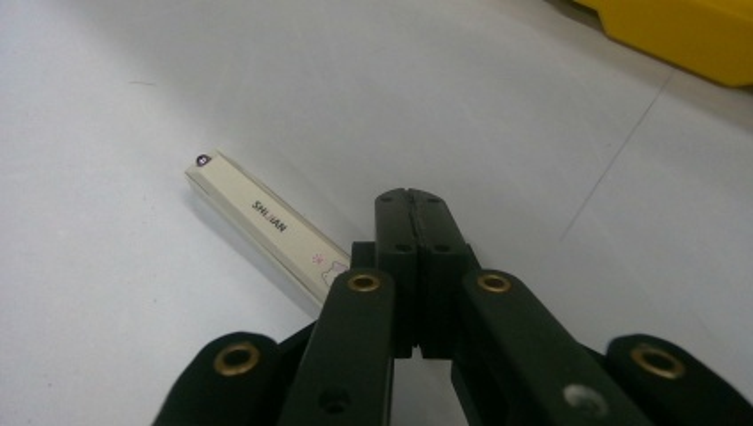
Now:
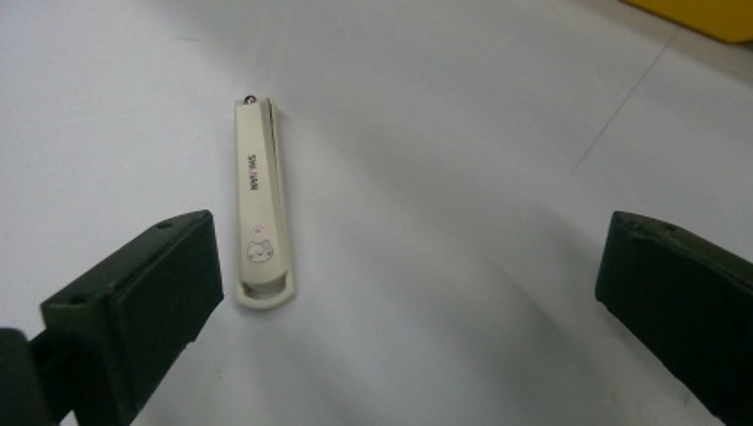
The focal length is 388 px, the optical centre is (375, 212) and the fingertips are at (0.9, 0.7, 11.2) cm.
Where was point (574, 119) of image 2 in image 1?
[563, 175]
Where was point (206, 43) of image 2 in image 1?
[163, 87]
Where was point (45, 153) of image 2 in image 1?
out of view
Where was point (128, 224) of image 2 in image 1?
[57, 304]
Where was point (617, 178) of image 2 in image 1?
[611, 246]
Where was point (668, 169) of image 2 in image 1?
[668, 234]
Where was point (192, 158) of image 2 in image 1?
[137, 223]
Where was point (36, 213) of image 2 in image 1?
out of view
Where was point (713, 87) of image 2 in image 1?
[712, 137]
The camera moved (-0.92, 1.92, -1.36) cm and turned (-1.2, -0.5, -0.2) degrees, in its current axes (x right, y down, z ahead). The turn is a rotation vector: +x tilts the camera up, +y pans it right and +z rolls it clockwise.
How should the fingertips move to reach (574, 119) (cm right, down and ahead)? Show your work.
Same point in image 1: (563, 175)
Lens distortion: small
With the camera's turn undone = (563, 175) rotated by (1.2, 0.5, 0.2) degrees = (568, 167)
Parallax in y = 167 - 119 = 48 px
Pixels from centre = 167 - 212 = -45 px
Depth = (focal length · move down - pixels from centre · move ahead) / parallax = (388 · 1.92 - (-45) · (-1.36)) / 48 = (744.96 - 61.2) / 48 = 683.76 / 48 = 14.2 cm
Right of the camera = (x - centre x) · depth / focal length = (574 - 375) · 14.2 / 388 = 7.3 cm
Down from the camera = (y - centre y) · depth / focal length = (119 - 212) · 14.2 / 388 = -3.4 cm
Offset = (right, down, depth) - fingertips = (7.3, -3.4, 14.2) - (0.9, 0.7, 11.2) = (6.4, -4.1, 3.0) cm
Between the fingers? no
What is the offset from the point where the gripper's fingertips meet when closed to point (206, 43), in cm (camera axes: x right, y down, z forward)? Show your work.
Same point in image 1: (163, 87)
Lens distortion: small
With the camera's turn undone = (163, 87) rotated by (1.2, 0.5, 0.2) degrees = (166, 78)
Parallax in x = 166 - 206 = -40 px
Pixels from centre = 166 - 375 = -209 px
Depth = (focal length · move right - pixels from centre · move ahead) / parallax = (388 · (-0.92) - (-209) · (-1.36)) / (-40) = (-356.96 - 284.24) / (-40) = -641.2 / (-40) = 16.0 cm
Right of the camera = (x - centre x) · depth / focal length = (206 - 375) · 16.0 / 388 = -7.0 cm
Down from the camera = (y - centre y) · depth / focal length = (43 - 212) · 16.0 / 388 = -7.0 cm
Offset = (right, down, depth) - fingertips = (-7.0, -7.0, 16.0) - (0.9, 0.7, 11.2) = (-7.9, -7.7, 4.8) cm
Between the fingers? no
